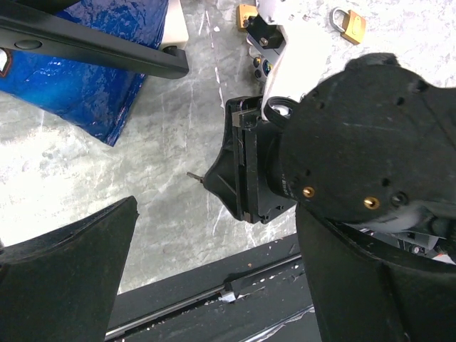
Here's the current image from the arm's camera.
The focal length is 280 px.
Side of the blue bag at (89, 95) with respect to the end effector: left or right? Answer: Left
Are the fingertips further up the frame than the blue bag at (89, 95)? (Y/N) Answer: N
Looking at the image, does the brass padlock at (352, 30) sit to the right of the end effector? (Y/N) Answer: Y
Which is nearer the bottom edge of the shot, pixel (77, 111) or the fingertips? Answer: The fingertips
